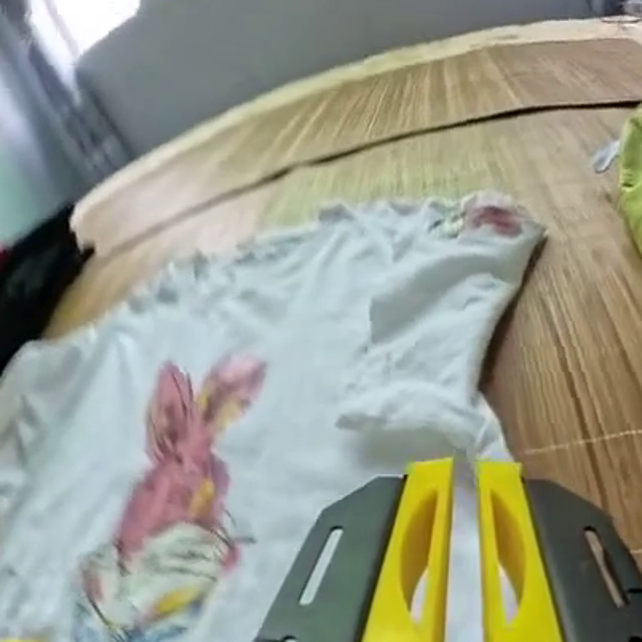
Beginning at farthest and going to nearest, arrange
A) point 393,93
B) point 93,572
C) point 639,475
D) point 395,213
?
point 393,93
point 395,213
point 93,572
point 639,475

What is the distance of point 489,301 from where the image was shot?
15.62 inches

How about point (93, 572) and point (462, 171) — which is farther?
point (462, 171)

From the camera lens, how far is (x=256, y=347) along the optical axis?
53.1 centimetres

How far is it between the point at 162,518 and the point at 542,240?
0.493m

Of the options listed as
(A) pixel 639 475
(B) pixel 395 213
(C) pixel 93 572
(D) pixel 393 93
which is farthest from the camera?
(D) pixel 393 93

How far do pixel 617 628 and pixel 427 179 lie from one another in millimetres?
707

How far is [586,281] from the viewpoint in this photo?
39.6 cm

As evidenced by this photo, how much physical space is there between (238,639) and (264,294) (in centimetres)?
41.8

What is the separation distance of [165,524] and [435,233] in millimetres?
419

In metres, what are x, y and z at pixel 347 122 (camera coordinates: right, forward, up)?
(0.038, 1.128, 0.498)

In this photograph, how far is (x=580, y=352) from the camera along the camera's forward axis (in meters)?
0.338

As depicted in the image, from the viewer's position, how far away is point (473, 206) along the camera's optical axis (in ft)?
1.660

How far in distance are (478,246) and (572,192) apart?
19.7cm

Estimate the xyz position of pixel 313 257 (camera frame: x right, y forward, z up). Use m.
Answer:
(-0.011, 0.622, 0.084)

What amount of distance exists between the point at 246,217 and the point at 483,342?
2.058 ft

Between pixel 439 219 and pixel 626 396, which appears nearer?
pixel 626 396

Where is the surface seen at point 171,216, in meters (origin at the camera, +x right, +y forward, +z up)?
(-0.380, 1.168, 0.276)

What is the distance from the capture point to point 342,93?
4.743ft

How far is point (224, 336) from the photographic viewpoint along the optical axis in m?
0.582

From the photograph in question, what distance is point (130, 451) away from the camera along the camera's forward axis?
1.672 ft

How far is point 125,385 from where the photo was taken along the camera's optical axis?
621mm

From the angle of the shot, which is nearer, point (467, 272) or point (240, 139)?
point (467, 272)
